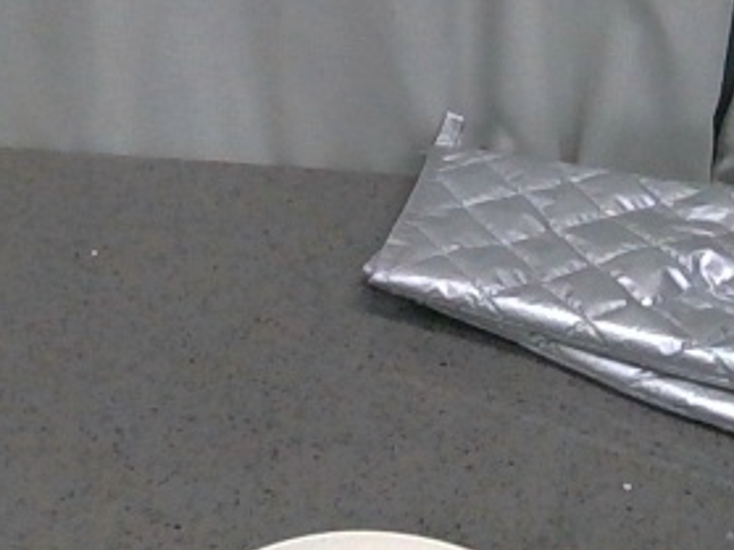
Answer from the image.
<question>What's the depth to the point at column 637, row 101? No need to be exact.</question>
<answer>Approximately 640 mm.</answer>
<question>which one is more distant the point at column 40, row 364 or the point at column 274, row 119</question>
<answer>The point at column 274, row 119.</answer>
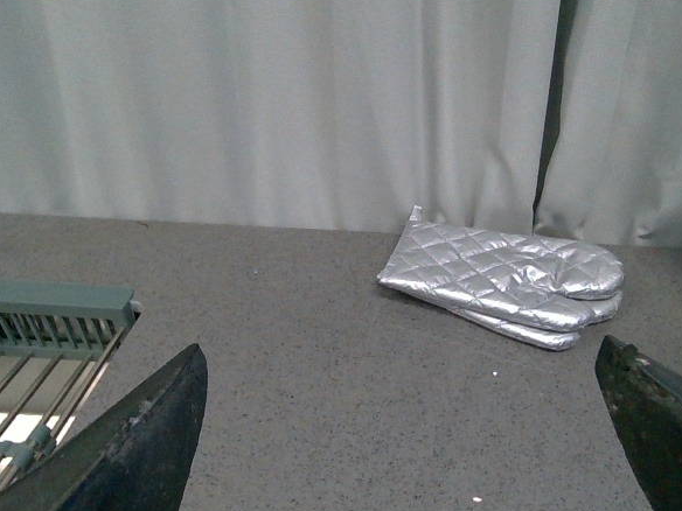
<question>What's the depth to the point at column 345, row 379? No need to be exact.</question>
<answer>Approximately 429 mm.</answer>
<question>which one is more distant the point at column 146, row 71 or the point at column 13, row 204</question>
<answer>The point at column 13, row 204.</answer>
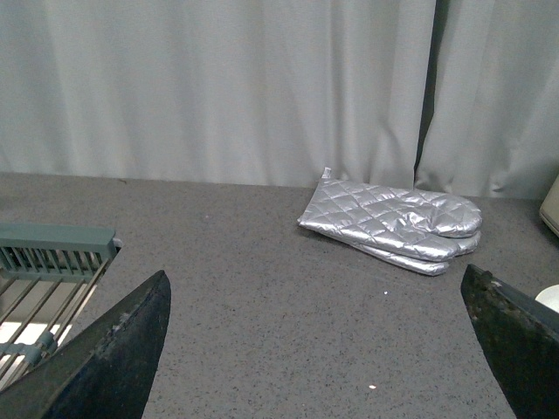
<question>What's the depth to the point at column 239, row 189? No need to be exact.</question>
<answer>Approximately 642 mm.</answer>
<question>which one is more distant the point at column 72, row 87 or the point at column 425, row 313</question>
<answer>The point at column 72, row 87.</answer>
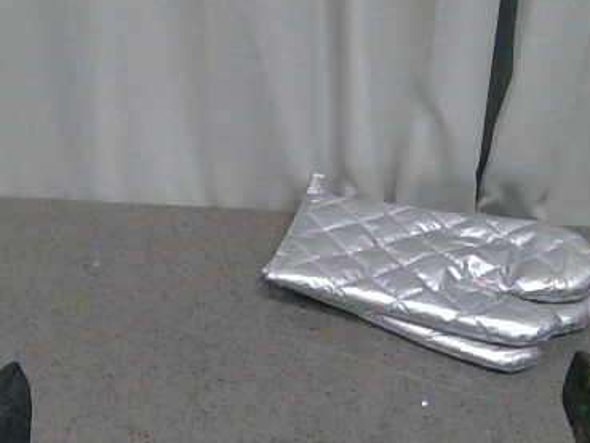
<question>What's the depth to the point at column 280, row 279? No need to be exact.</question>
<answer>Approximately 511 mm.</answer>
<question>which one is more distant the point at column 309, row 216 or the point at column 101, row 362</question>
<answer>The point at column 309, row 216.</answer>
